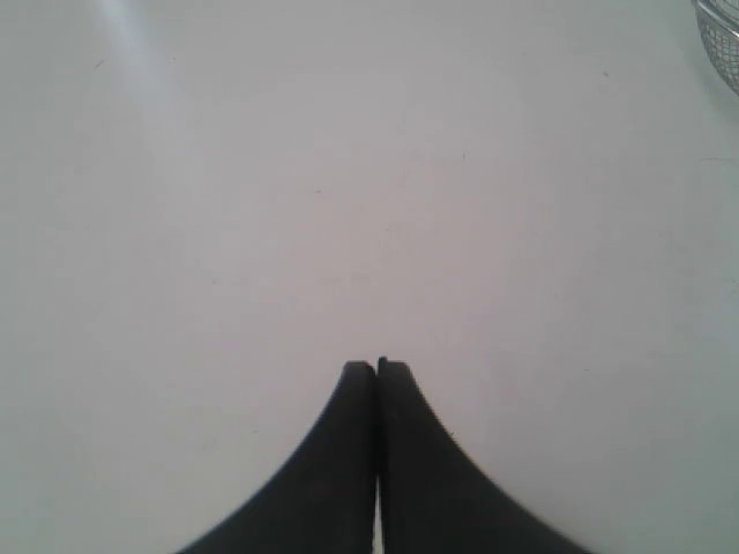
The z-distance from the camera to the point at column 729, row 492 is 20.0 centimeters.
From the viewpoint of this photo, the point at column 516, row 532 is 6.2 centimeters away.
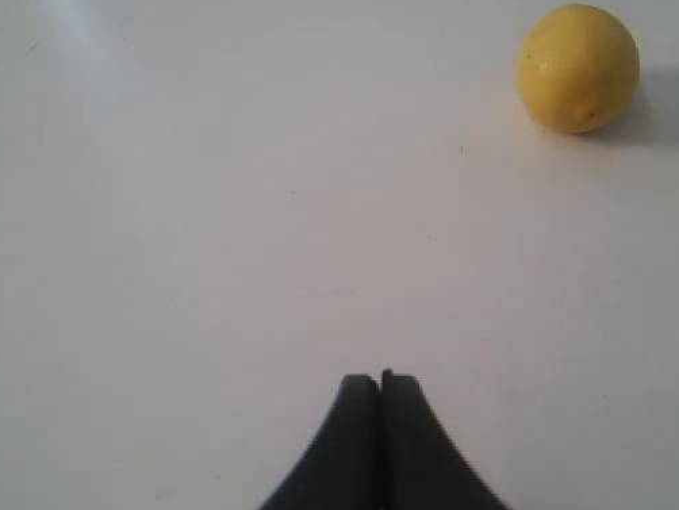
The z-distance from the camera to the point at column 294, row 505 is 7.7 centimeters.
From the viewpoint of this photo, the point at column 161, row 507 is 22.5 centimeters away.
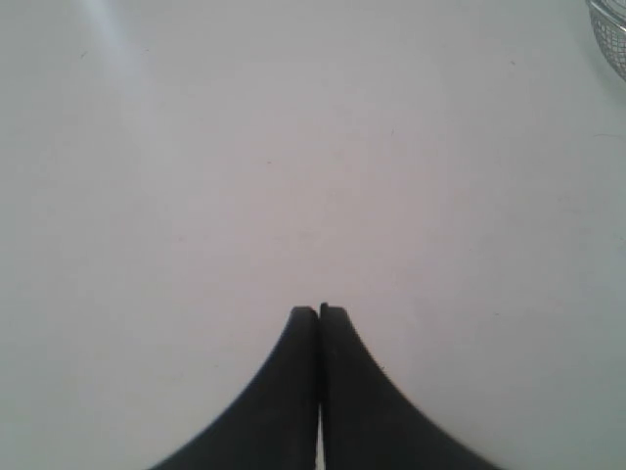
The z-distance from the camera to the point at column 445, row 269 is 25.3 centimeters.
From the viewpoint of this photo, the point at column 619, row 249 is 25.3 centimeters away.
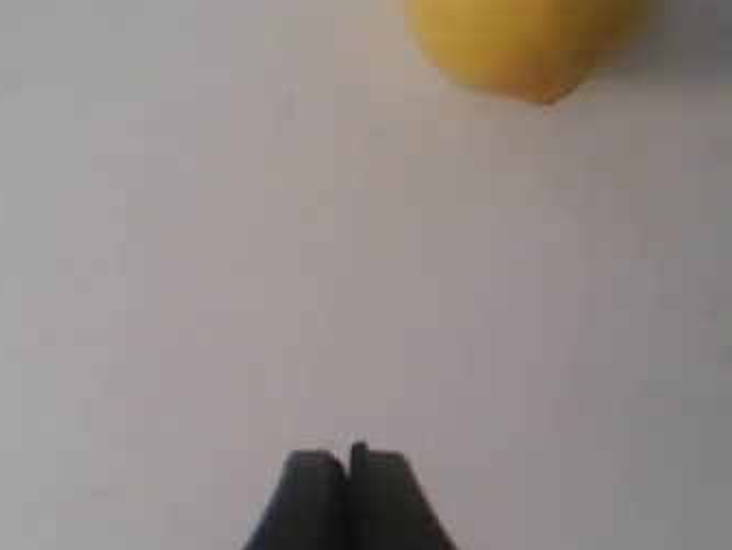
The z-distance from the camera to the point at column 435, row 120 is 26.6 centimeters.
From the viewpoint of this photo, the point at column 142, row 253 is 26.1 centimeters away.
